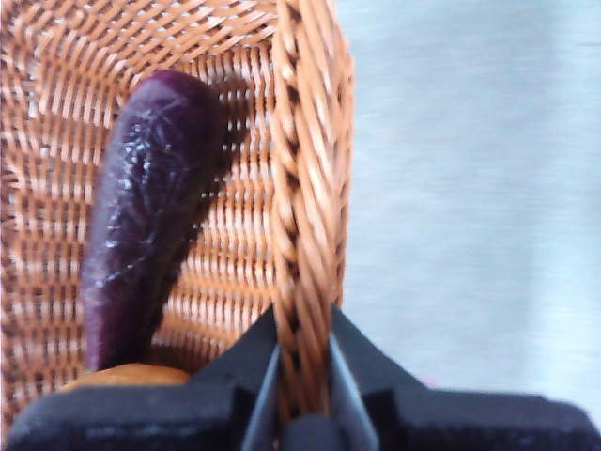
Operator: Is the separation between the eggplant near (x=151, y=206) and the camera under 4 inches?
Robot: no
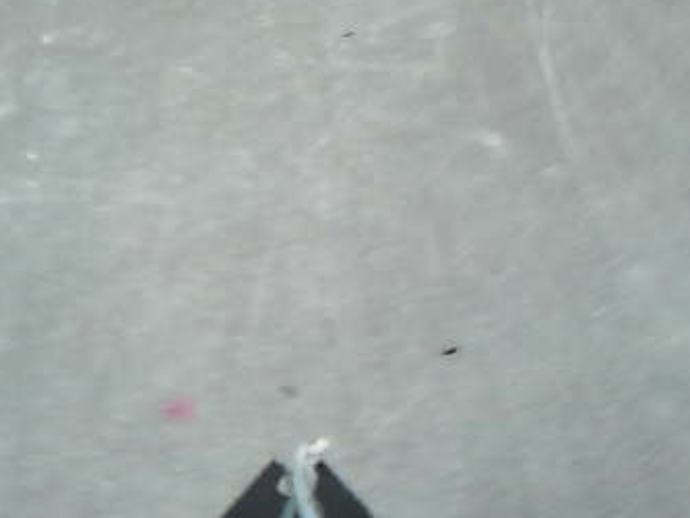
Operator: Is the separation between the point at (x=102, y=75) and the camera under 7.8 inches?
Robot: no
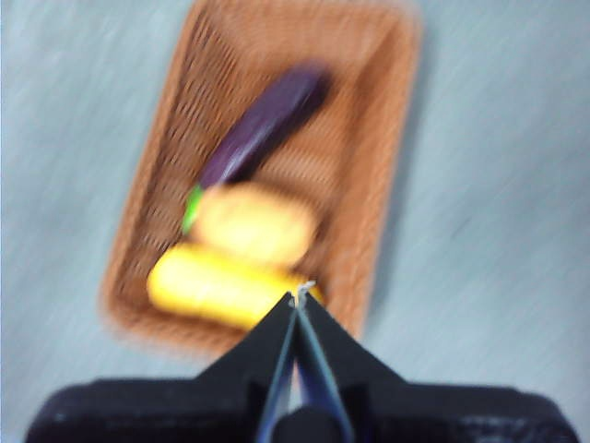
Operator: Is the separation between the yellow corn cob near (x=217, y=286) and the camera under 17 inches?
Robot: yes
